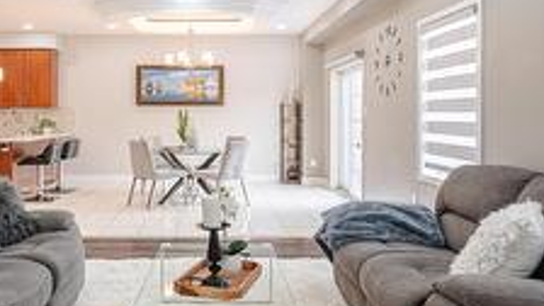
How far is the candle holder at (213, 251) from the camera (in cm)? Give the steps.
Edges: (211, 226), (215, 287)
Real size ≈ 30.2 cm
Apparent size = √((215 - 211)² + (287 - 226)²) = 61 px
Focal length ≈ 550 px
Distance from the camera = focal length × real size / apparent size = 550 × 30.2 / 61 = 272.3 cm
